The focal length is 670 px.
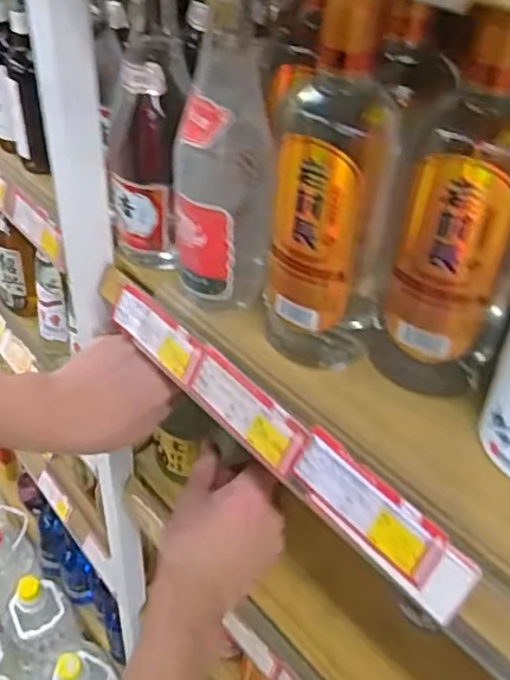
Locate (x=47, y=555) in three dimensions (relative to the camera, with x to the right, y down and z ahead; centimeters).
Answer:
(-46.5, 46.3, 151.0)

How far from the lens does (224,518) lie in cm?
53.1

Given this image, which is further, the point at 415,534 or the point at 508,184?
the point at 415,534

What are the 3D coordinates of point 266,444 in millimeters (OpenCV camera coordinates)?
(4, 64, 456)

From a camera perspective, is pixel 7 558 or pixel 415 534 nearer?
pixel 415 534

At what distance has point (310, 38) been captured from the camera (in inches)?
16.54

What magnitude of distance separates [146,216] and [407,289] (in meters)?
0.197

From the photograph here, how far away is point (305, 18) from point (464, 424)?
275 millimetres

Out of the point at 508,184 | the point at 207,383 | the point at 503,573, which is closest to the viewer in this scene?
the point at 508,184

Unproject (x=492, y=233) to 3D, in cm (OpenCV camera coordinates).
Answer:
(12.2, -5.9, 36.7)

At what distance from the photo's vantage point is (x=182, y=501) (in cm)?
55.0

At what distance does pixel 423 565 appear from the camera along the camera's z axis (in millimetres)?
402

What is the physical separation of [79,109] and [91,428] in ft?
0.791

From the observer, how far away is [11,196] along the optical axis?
62.2 centimetres

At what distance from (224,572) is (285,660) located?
0.177m

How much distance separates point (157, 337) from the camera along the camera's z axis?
0.509 meters

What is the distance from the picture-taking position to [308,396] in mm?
462

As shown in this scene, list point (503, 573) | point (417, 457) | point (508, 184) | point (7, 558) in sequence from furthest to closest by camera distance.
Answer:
1. point (7, 558)
2. point (417, 457)
3. point (503, 573)
4. point (508, 184)

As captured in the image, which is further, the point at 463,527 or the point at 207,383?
the point at 207,383

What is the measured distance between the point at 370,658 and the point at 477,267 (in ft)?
1.376

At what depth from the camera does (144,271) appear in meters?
0.534

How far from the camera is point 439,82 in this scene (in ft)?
1.274

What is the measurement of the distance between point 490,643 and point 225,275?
255 millimetres
